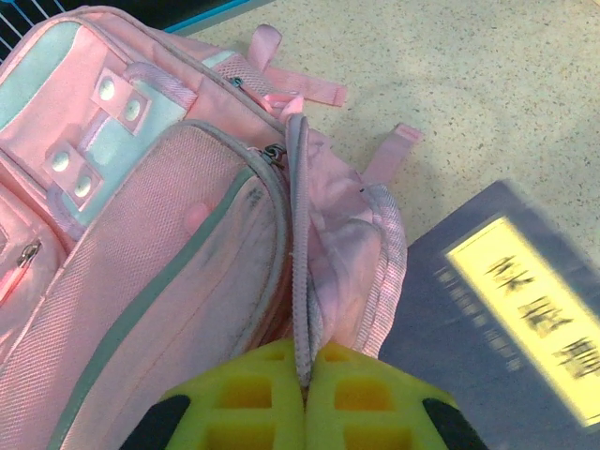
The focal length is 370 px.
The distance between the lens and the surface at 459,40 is 16.1 inches.
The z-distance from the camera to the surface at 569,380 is 6.1 inches.
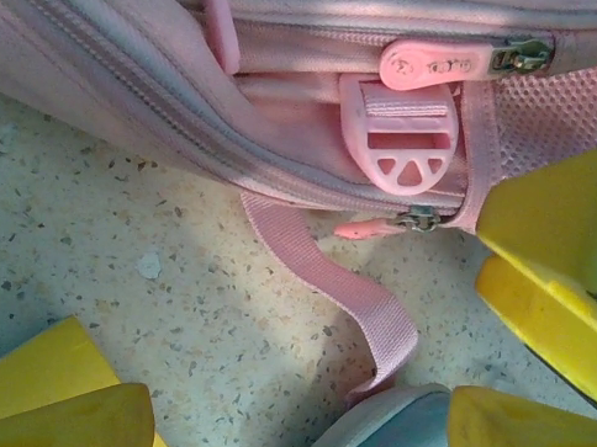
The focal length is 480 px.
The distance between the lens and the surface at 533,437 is 2.7 inches.
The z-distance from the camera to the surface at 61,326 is 4.9 inches.
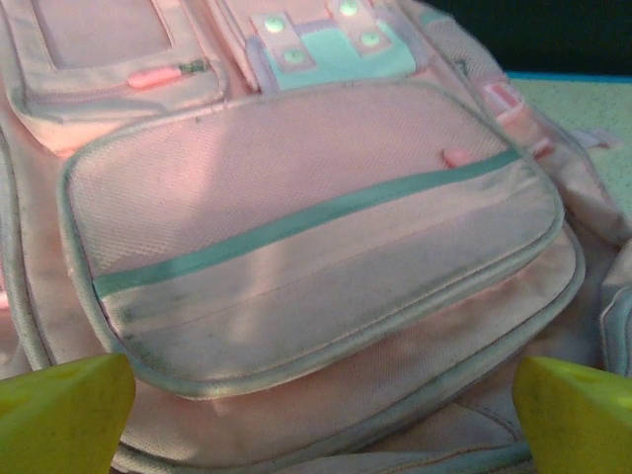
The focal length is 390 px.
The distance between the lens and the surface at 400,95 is 9.2 inches.
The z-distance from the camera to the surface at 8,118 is 7.7 inches.
